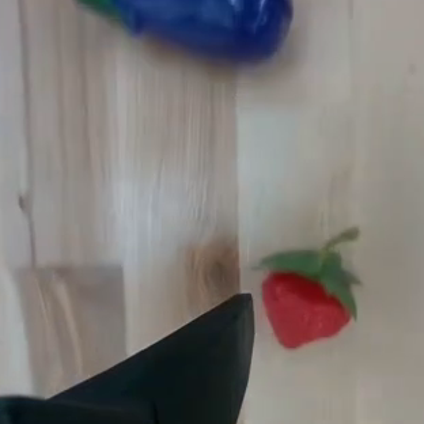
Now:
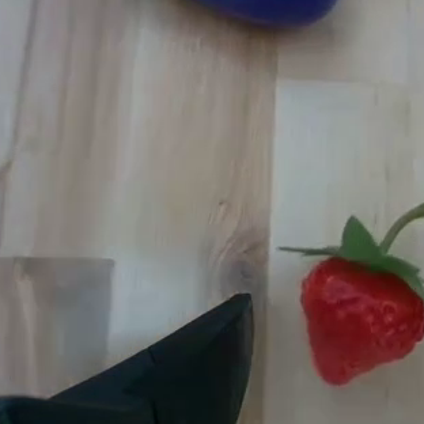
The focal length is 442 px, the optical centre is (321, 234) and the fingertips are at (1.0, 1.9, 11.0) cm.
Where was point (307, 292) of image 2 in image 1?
[266, 293]
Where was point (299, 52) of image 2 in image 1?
[256, 79]
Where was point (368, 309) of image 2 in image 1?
[307, 308]
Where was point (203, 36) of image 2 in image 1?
[172, 71]
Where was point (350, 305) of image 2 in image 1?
[295, 305]
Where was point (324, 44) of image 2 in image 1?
[277, 69]
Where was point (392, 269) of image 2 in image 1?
[324, 279]
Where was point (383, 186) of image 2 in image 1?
[329, 191]
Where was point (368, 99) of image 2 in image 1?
[317, 117]
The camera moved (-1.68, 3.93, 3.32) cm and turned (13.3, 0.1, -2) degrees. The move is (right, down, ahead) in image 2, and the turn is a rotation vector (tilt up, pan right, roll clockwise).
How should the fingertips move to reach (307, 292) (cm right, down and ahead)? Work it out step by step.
Match in image 1: (266, 293)
Lens distortion: small
With the camera's turn undone = (266, 293) rotated by (-13.3, -0.1, 2) degrees = (258, 401)
Parallax in y = 401 - 292 = 109 px
Pixels from centre = 401 - 234 = 167 px
Depth = (focal length * move down - pixels from centre * move ahead) / parallax = (442 * 3.93 - 167 * 3.32) / 109 = (1737.06 - 554.44) / 109 = 1182.62 / 109 = 10.8 cm
Right of the camera = (x - centre x) * depth / focal length = (307 - 321) * 10.8 / 442 = -0.3 cm
Down from the camera = (y - centre y) * depth / focal length = (292 - 234) * 10.8 / 442 = 1.4 cm
From the fingertips = (right, down, depth) - fingertips = (-0.3, 1.4, 10.8) - (1.0, 1.9, 11.0) = (-1.3, -0.5, -0.2) cm
Between the fingers? yes
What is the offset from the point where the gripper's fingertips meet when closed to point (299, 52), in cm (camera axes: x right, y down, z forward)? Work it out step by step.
Match in image 1: (256, 79)
Lens distortion: small
With the camera's turn undone = (256, 79) rotated by (-13.3, -0.1, 2) degrees = (262, 185)
Parallax in y = 185 - 52 = 133 px
Pixels from centre = 185 - 234 = -49 px
Depth = (focal length * move down - pixels from centre * move ahead) / parallax = (442 * 3.93 - (-49) * 3.32) / 133 = (1737.06 - (-162.68)) / 133 = 1899.74 / 133 = 14.3 cm
Right of the camera = (x - centre x) * depth / focal length = (299 - 321) * 14.3 / 442 = -0.7 cm
Down from the camera = (y - centre y) * depth / focal length = (52 - 234) * 14.3 / 442 = -5.9 cm
From the fingertips = (right, down, depth) - fingertips = (-0.7, -5.9, 14.3) - (1.0, 1.9, 11.0) = (-1.7, -7.8, 3.3) cm
Between the fingers? no
